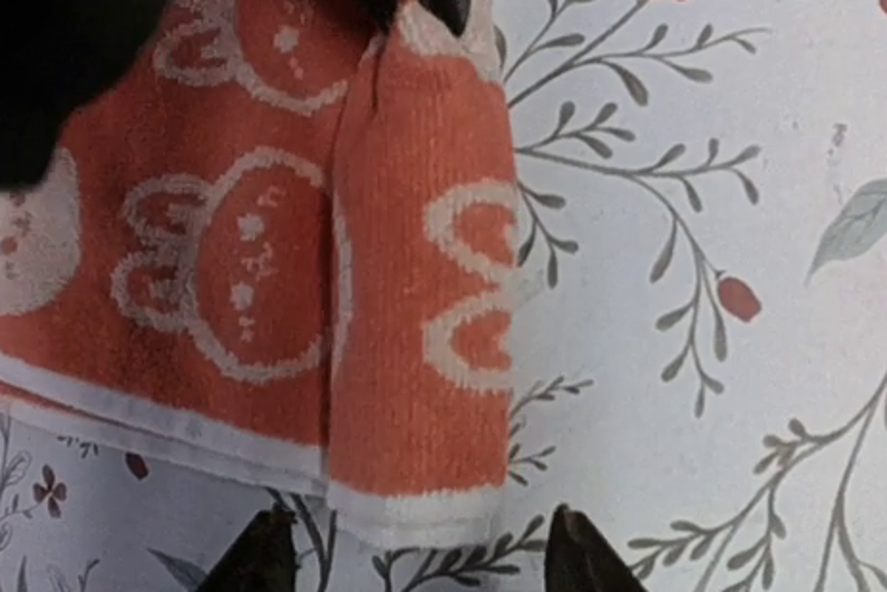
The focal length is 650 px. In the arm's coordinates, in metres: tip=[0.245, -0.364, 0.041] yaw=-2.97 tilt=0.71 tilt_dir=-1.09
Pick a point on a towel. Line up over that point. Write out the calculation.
Towel: pixel (251, 284)
Where the gripper would land: (430, 530)
Error right in the picture ≈ -0.041 m
Error up in the picture ≈ 0.044 m
Picture right, in the arm's axes = (cos(yaw), sin(yaw)) = (cos(-2.97), sin(-2.97)) = (-0.985, -0.171)
Picture up, in the arm's axes = (-sin(yaw), cos(yaw)) = (0.171, -0.985)
Move = error right * picture right + error up * picture up = -0.041 * (-0.985, -0.171) + 0.044 * (0.171, -0.985) = (0.048, -0.036) m
Goal = tip + move = (0.245, -0.364) + (0.048, -0.036) = (0.293, -0.400) m
Distance to move = sqrt(0.048^2 + (-0.036)^2) = 0.060 m
Lined up before moving (within 0.02 m)? 0.060 >= 0.02, so no
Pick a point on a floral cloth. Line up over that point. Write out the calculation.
Floral cloth: pixel (765, 6)
Where the gripper would land: (430, 530)
Error right in the picture ≈ 0.074 m
Error up in the picture ≈ 0.105 m
Picture right, in the arm's axes = (cos(yaw), sin(yaw)) = (cos(-2.97), sin(-2.97)) = (-0.985, -0.171)
Picture up, in the arm's axes = (-sin(yaw), cos(yaw)) = (0.171, -0.985)
Move = error right * picture right + error up * picture up = 0.074 * (-0.985, -0.171) + 0.105 * (0.171, -0.985) = (-0.055, -0.116) m
Goal = tip + move = (0.245, -0.364) + (-0.055, -0.116) = (0.190, -0.480) m
Distance to move = sqrt((-0.055)^2 + (-0.116)^2) = 0.128 m
Lined up before moving (within 0.02 m)? 0.128 >= 0.02, so no
